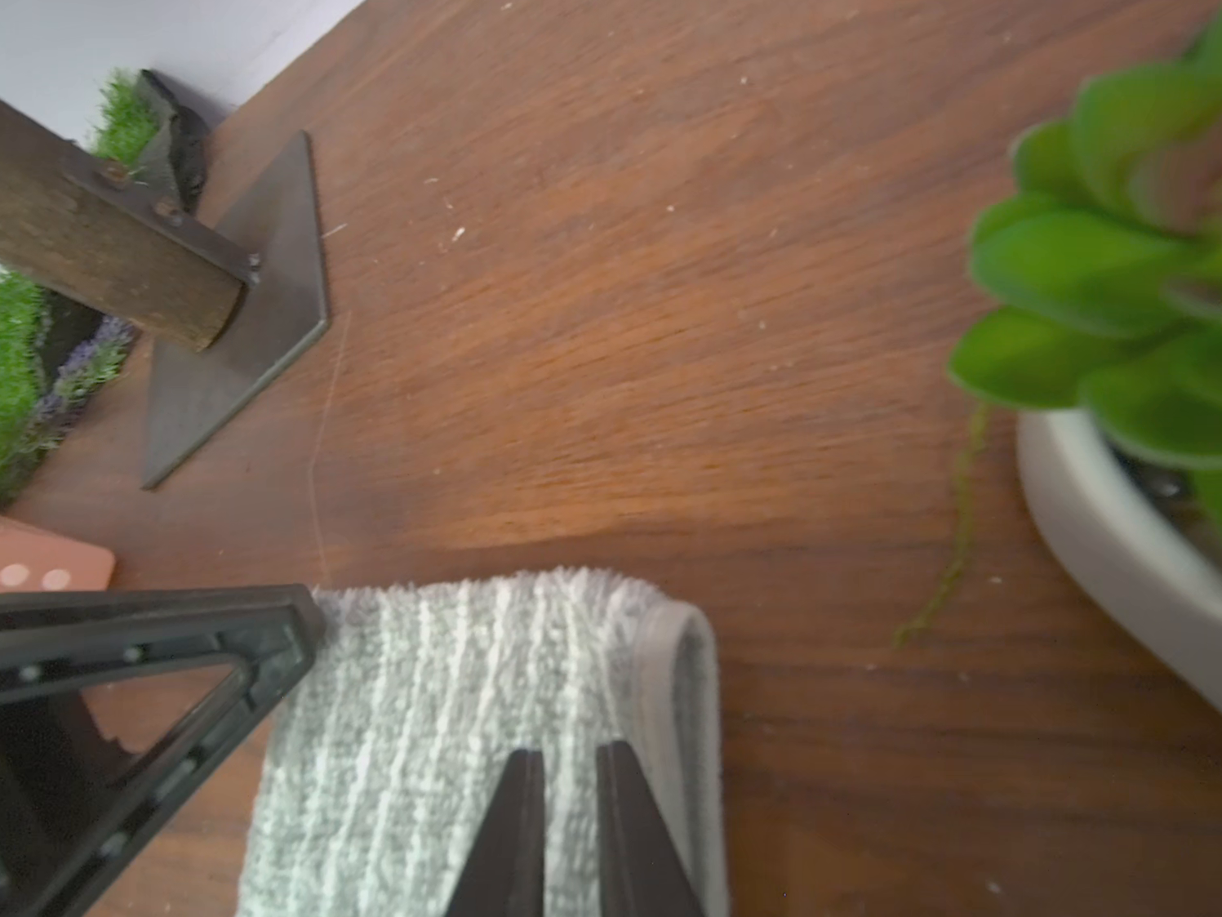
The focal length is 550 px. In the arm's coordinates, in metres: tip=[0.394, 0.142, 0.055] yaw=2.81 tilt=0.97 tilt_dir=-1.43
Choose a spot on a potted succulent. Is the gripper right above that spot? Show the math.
Potted succulent: at (1140, 257)
Going straight down, the gripper lands at: (595, 765)
Offset right in the image: about 0.084 m
Offset up in the image: about 0.052 m
Image right, in the arm's axes = (cos(yaw), sin(yaw)) = (cos(2.81), sin(2.81)) = (-0.946, 0.326)
Image up, in the arm's axes = (-sin(yaw), cos(yaw)) = (-0.326, -0.946)
Move = offset right * image right + offset up * image up = 0.084 * (-0.946, 0.326) + 0.052 * (-0.326, -0.946) = (-0.096, -0.022) m
Target = tip + move = (0.394, 0.142) + (-0.096, -0.022) = (0.298, 0.120) m
Length of the move = sqrt((-0.096)^2 + (-0.022)^2) = 0.098 m
Lined up (within 0.02 m)? 0.098 >= 0.02, so no
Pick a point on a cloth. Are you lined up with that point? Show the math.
Cloth: at (557, 661)
Going straight down, the gripper lands at: (595, 765)
Offset right in the image: about -0.008 m
Offset up in the image: about 0.017 m
Image right, in the arm's axes = (cos(yaw), sin(yaw)) = (cos(2.81), sin(2.81)) = (-0.946, 0.326)
Image up, in the arm's axes = (-sin(yaw), cos(yaw)) = (-0.326, -0.946)
Move = offset right * image right + offset up * image up = -0.008 * (-0.946, 0.326) + 0.017 * (-0.326, -0.946) = (0.002, -0.019) m
Target = tip + move = (0.394, 0.142) + (0.002, -0.019) = (0.396, 0.123) m
Length of the move = sqrt(0.002^2 + (-0.019)^2) = 0.019 m
Lined up (within 0.02 m)? 0.019 < 0.02, so yes
